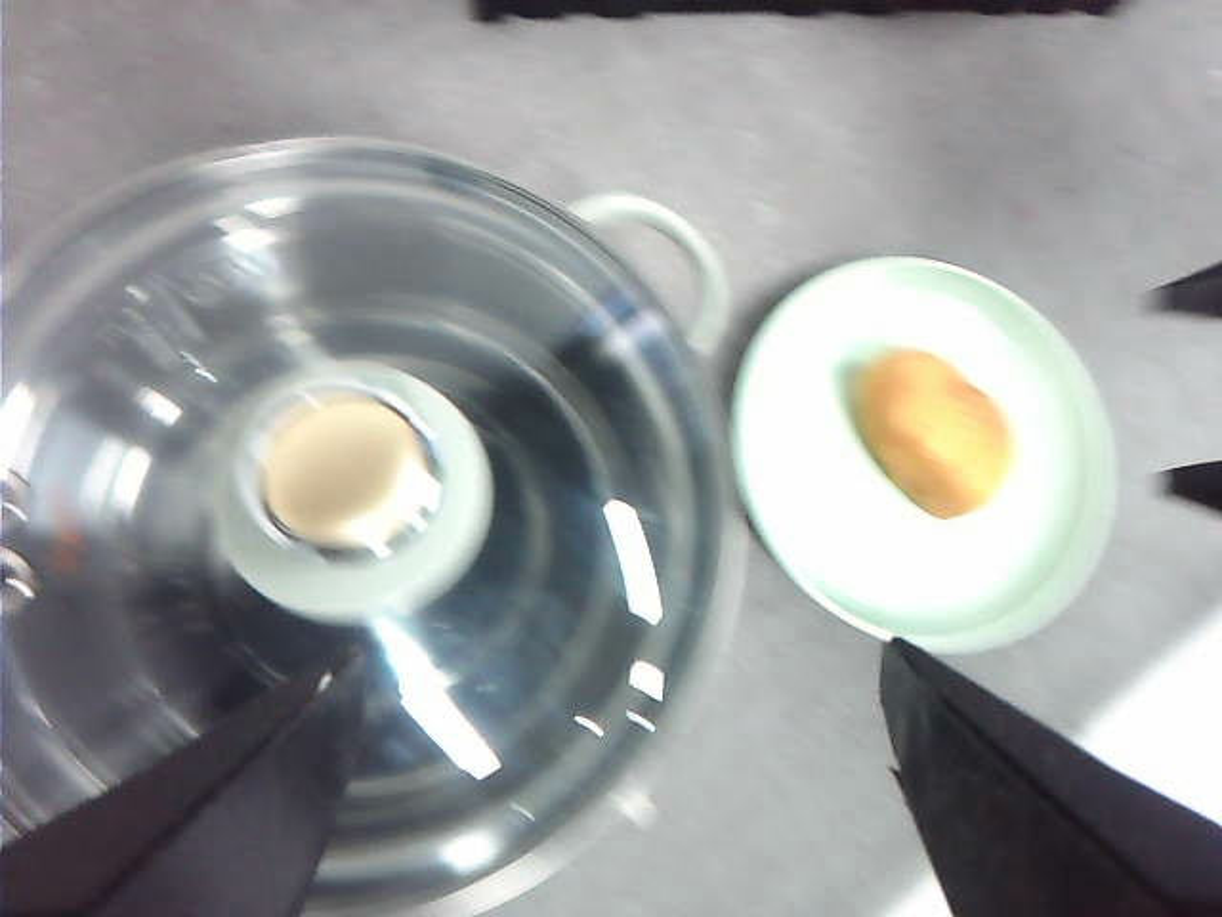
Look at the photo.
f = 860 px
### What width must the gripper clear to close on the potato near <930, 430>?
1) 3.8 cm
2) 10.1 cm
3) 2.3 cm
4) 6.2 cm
4)

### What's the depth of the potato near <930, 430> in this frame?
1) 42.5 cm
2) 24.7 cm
1)

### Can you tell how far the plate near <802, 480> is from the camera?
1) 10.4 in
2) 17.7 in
2)

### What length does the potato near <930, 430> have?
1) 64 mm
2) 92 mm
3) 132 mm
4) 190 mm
2)

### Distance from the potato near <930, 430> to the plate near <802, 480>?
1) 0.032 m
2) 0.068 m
2)

